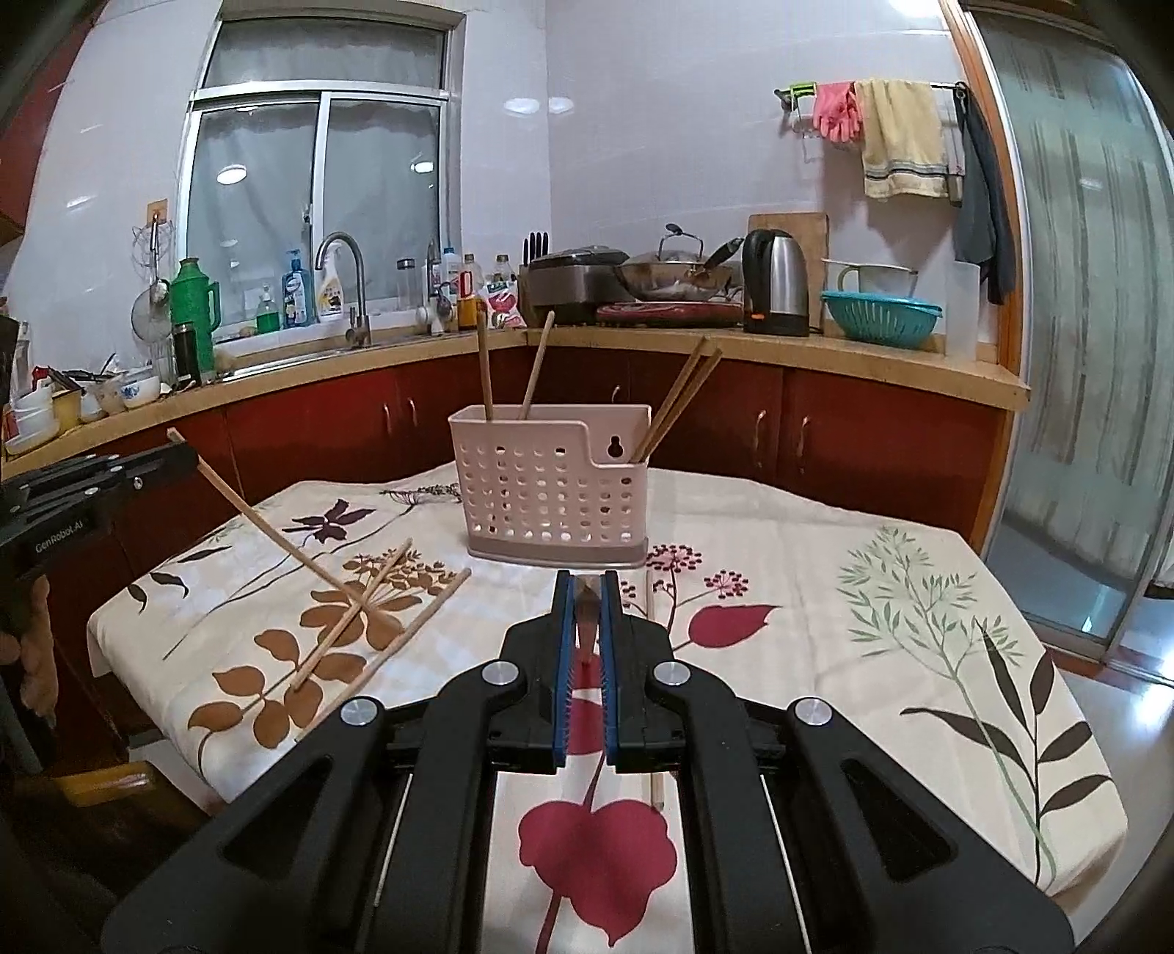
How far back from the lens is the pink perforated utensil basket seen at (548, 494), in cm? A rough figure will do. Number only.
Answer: 41
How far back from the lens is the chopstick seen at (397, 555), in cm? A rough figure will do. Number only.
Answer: 45
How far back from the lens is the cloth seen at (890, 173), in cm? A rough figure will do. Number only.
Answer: 73
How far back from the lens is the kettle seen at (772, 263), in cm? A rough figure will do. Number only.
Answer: 78
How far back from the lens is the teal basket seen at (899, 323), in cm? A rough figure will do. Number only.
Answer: 74
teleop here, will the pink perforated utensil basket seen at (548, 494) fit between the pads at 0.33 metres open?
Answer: Yep
